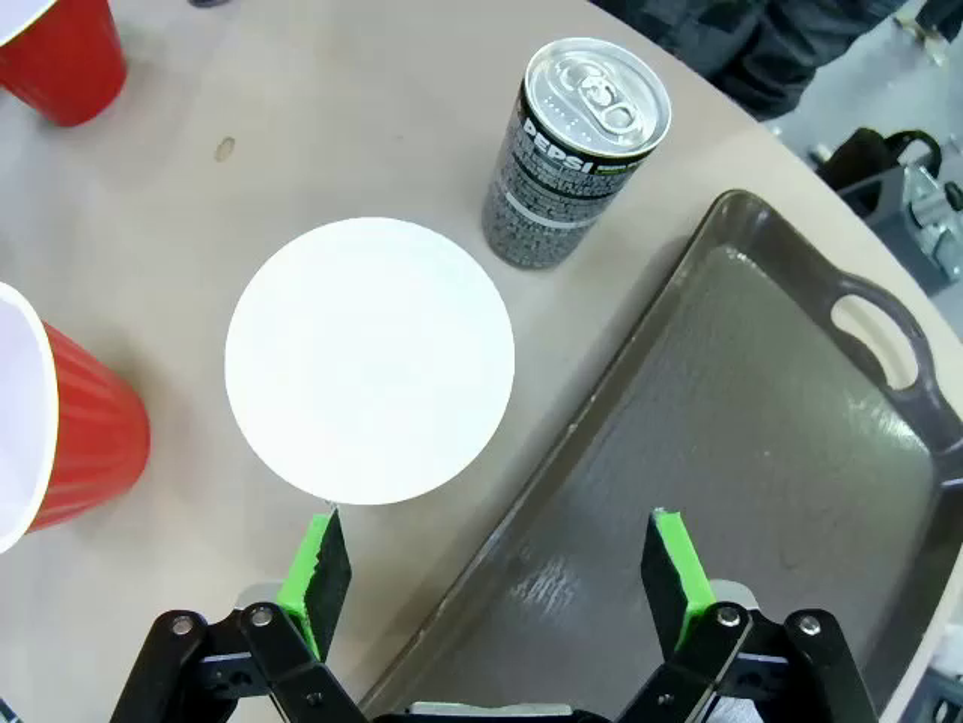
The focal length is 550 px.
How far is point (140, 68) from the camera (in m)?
0.27
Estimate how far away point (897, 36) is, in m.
1.35
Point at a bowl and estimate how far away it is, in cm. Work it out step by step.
Location: (369, 363)
Edge pixels: (224, 360), (513, 360)
Apparent size = 513 − 224 = 289 px
Real size ≈ 11.3 cm
Distance = focal length × real size / apparent size = 550 × 11.3 / 289 = 21.5 cm
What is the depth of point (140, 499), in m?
0.23
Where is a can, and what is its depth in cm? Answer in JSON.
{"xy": [580, 143], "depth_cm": 16.2}
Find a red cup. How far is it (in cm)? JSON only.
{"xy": [60, 430], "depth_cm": 13.7}
